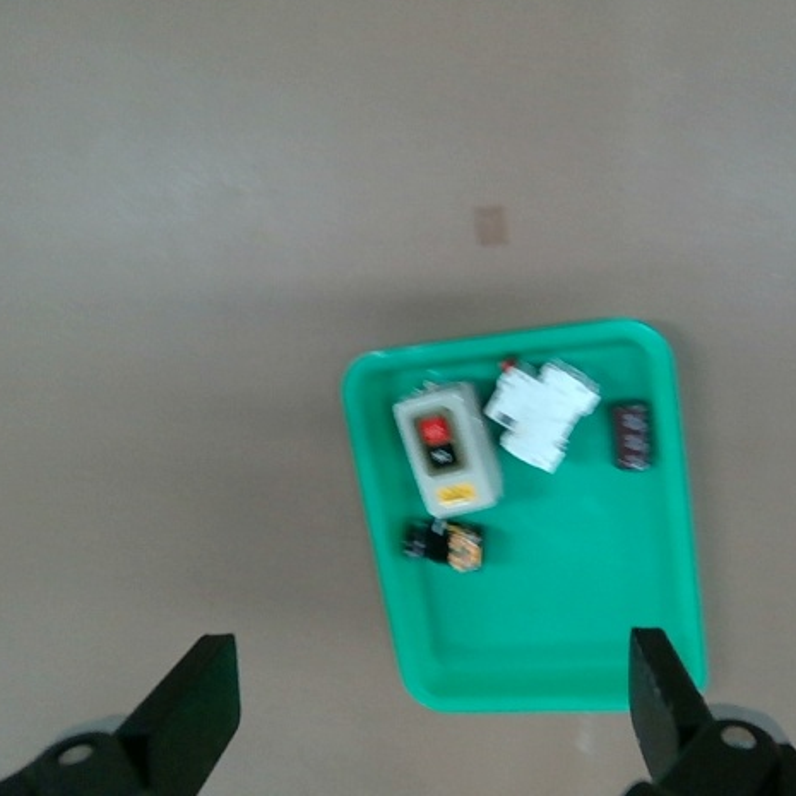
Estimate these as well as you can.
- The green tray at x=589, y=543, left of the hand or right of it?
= right
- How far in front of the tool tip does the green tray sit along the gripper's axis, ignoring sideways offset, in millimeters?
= 387
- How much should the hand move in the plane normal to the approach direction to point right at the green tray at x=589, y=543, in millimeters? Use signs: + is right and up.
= 102, -99
